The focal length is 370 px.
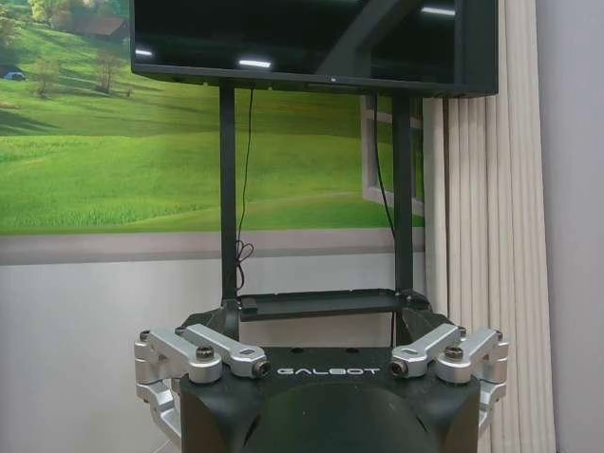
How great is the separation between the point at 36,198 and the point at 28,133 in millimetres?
187

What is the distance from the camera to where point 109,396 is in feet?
3.569

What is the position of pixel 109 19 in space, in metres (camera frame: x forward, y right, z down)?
(1.090, -0.571, -0.616)

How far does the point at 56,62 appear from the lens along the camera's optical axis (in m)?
1.065

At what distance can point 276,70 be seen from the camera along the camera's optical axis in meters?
0.919

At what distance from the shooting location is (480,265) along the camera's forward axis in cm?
113.4

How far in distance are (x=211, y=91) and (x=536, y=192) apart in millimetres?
1056

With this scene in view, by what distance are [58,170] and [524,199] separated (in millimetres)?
1405

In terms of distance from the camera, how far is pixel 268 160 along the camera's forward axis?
3.828 feet

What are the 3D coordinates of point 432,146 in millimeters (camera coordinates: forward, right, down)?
(1144, 400, -245)

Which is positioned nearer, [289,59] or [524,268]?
[289,59]

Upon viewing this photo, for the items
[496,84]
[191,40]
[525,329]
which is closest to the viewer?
[191,40]

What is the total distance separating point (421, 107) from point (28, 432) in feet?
5.092

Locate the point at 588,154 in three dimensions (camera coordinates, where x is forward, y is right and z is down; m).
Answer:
(1.057, 0.813, -0.205)

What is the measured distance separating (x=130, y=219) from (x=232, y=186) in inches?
13.59

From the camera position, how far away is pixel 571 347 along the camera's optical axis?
112.5 cm

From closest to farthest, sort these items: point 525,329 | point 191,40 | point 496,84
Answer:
1. point 191,40
2. point 496,84
3. point 525,329

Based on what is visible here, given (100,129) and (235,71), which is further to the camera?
(100,129)

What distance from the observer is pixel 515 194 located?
1.149m

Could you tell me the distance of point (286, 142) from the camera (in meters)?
1.176

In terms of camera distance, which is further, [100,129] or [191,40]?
[100,129]

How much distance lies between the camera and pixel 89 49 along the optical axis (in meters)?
1.080

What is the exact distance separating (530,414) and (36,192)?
163.5 centimetres
